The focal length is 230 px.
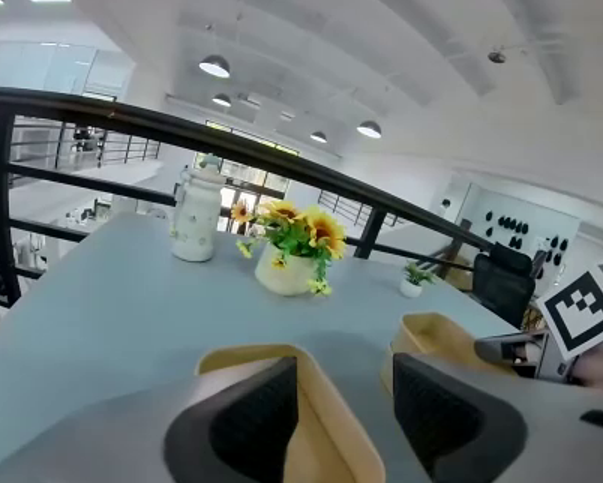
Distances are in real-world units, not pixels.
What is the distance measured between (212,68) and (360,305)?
161.05 inches

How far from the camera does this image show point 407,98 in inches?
157.65

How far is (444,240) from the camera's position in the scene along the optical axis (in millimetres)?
3253

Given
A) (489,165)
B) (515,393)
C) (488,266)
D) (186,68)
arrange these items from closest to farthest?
(515,393), (488,266), (489,165), (186,68)

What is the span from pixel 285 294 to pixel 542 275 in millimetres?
5225

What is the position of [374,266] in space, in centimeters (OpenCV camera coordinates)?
(25.6, 8.8, 77.5)

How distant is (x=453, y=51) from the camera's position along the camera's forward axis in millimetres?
2425

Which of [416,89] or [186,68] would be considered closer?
[416,89]

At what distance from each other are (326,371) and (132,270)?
1.080 feet

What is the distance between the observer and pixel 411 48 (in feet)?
9.160

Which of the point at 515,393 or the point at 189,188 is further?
the point at 189,188

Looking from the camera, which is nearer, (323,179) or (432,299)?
(432,299)

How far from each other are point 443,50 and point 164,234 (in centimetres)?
431.5

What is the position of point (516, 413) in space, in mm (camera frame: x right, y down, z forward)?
(57, 48, 36)

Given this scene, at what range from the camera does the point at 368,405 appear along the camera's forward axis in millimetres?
221

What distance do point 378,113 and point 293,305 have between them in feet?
19.009

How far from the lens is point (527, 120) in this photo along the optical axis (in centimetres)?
238.8

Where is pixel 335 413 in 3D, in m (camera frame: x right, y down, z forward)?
(0.025, 0.153, 0.172)

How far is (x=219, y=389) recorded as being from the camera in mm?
75

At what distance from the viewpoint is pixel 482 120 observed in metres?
3.116

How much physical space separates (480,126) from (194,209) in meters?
4.856

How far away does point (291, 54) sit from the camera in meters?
3.814

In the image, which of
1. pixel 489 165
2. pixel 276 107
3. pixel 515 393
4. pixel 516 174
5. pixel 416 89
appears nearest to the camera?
pixel 515 393
